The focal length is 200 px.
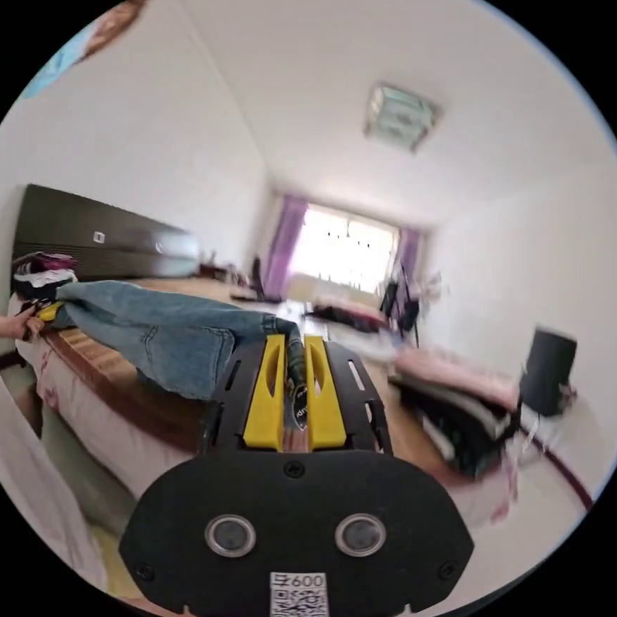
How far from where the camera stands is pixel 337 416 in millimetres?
68

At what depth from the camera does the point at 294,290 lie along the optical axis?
556.3 centimetres

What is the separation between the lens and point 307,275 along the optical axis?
5.483 meters

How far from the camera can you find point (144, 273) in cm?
170.0

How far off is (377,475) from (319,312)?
5.679ft

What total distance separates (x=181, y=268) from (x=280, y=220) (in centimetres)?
346.6

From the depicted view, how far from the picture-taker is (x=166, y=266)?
2.071m

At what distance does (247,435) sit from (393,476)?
0.158ft

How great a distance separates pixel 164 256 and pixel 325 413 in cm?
269.9

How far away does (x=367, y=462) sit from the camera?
4.5 centimetres

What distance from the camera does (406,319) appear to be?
11.055ft

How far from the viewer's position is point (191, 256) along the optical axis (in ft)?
8.692

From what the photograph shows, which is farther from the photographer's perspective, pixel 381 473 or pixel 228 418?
pixel 228 418

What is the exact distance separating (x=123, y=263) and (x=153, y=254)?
0.459 meters

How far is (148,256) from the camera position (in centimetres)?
172.7

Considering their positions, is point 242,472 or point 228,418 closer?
point 242,472

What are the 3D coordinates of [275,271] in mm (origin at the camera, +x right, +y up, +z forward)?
(-911, 1019, 5412)

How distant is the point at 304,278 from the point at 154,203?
4.193 meters

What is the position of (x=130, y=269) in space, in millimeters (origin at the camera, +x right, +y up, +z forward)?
(-1760, 398, 1480)

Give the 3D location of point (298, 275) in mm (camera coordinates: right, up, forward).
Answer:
(-272, 907, 5509)
